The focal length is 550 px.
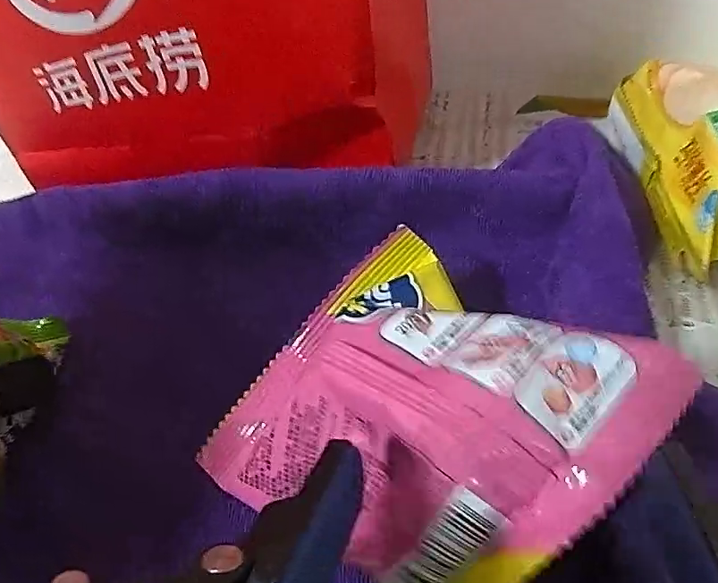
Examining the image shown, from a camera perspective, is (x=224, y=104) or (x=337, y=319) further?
(x=224, y=104)

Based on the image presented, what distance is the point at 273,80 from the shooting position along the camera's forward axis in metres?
0.197

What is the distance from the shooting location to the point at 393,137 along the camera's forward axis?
0.223 meters

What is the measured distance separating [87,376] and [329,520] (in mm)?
175

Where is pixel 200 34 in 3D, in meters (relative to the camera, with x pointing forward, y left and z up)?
(0.184, 0.064, 0.093)

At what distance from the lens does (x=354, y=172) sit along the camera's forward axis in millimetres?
215

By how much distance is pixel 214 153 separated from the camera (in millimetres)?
231

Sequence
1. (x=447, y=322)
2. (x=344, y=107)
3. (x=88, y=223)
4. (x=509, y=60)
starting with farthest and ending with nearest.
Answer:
(x=509, y=60) > (x=88, y=223) > (x=344, y=107) > (x=447, y=322)

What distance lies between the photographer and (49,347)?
0.217 metres

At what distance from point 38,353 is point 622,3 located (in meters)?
0.333

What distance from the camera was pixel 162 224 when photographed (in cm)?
24.1

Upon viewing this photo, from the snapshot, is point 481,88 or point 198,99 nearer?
point 198,99

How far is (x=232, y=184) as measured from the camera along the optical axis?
0.746ft

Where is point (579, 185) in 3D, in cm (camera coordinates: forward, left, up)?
(18.8, -8.0, 4.0)

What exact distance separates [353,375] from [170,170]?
0.154 metres

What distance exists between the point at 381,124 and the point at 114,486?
0.570 ft

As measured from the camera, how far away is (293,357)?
6.57 inches

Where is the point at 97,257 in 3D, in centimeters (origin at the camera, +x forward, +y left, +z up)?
(25.1, 13.1, 1.7)

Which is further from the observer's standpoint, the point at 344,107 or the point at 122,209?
the point at 122,209

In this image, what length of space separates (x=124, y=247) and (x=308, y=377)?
0.144 meters

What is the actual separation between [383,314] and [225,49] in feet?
0.383

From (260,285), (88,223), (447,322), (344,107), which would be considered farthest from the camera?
(88,223)

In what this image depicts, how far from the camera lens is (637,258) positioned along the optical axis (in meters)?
0.169
